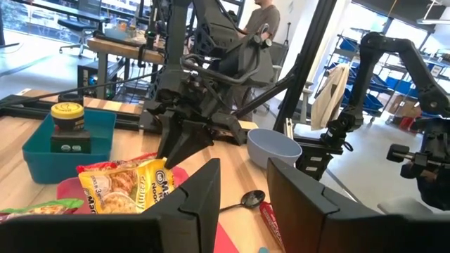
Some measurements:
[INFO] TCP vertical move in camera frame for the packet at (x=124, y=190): down
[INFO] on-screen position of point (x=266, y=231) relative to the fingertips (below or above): below
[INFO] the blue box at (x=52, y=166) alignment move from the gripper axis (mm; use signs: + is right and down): -294, 127
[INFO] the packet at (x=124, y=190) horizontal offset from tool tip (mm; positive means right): -149
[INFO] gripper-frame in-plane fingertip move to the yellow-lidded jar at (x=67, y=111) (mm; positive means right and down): -298, 54
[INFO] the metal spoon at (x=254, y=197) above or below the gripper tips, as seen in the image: below
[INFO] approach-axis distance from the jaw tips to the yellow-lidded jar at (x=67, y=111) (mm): 297
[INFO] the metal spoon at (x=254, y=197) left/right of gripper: right
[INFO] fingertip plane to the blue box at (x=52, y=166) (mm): 226
